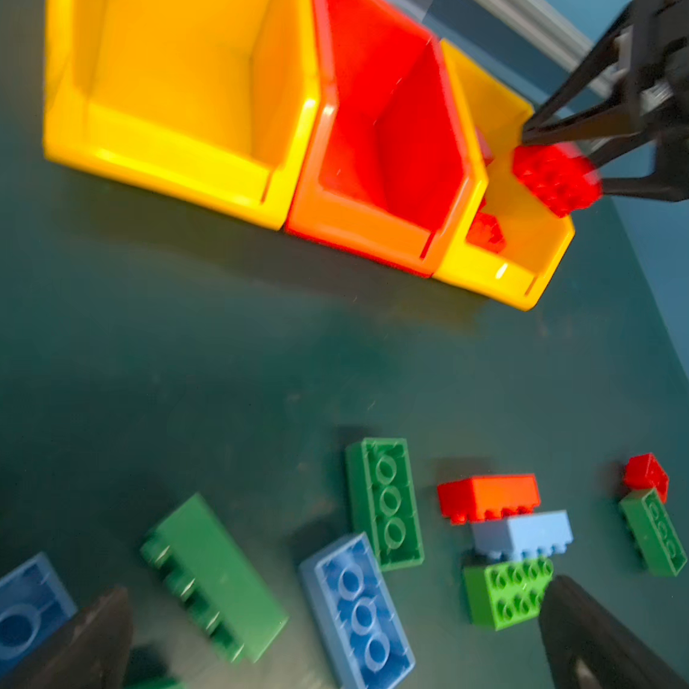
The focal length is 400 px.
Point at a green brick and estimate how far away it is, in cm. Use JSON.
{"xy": [190, 548], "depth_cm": 15.8}
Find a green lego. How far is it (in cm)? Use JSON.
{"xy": [382, 498], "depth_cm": 23.1}
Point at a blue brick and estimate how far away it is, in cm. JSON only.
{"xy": [354, 611], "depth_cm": 19.3}
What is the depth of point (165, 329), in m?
0.21
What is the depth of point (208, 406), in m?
0.21
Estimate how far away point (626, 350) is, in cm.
49.3
